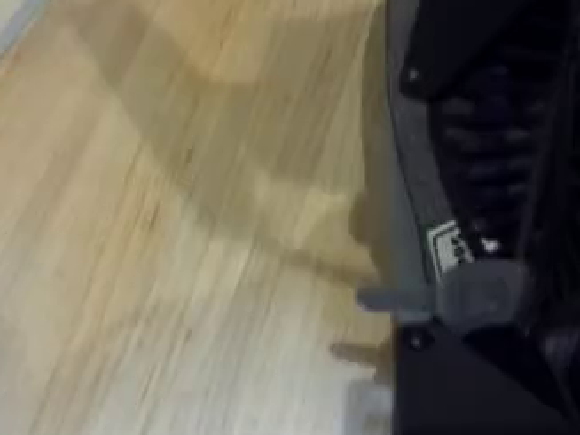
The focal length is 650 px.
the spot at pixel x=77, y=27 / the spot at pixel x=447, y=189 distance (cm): 21.1
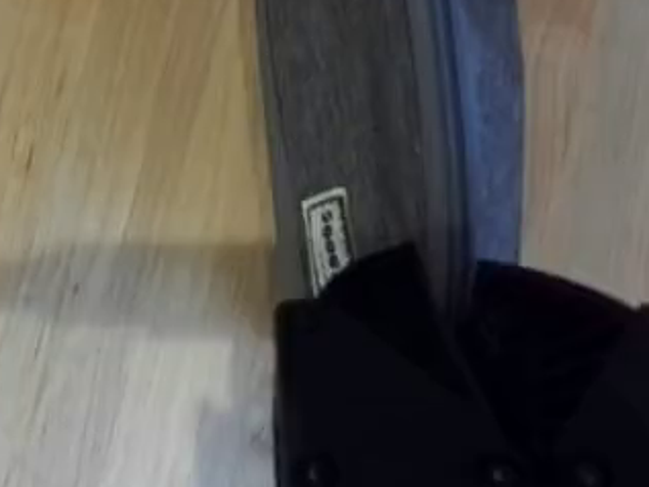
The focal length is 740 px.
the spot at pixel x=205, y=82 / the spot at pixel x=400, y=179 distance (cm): 11.1
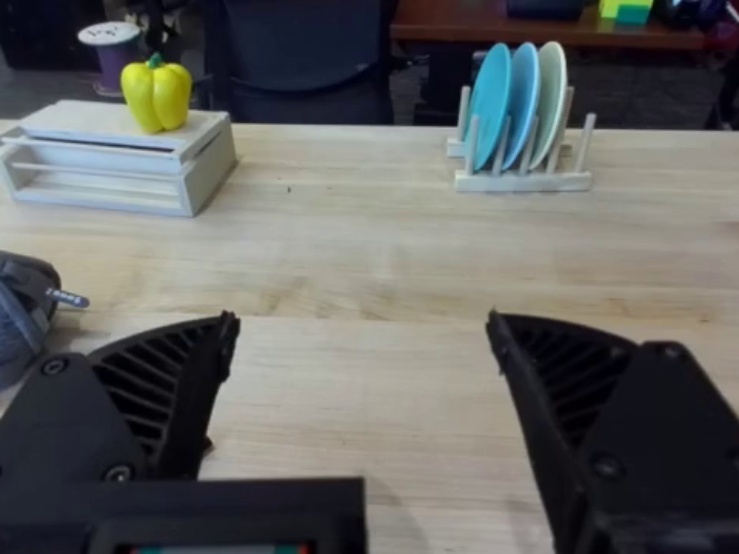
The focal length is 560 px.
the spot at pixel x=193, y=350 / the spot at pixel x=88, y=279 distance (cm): 32.4
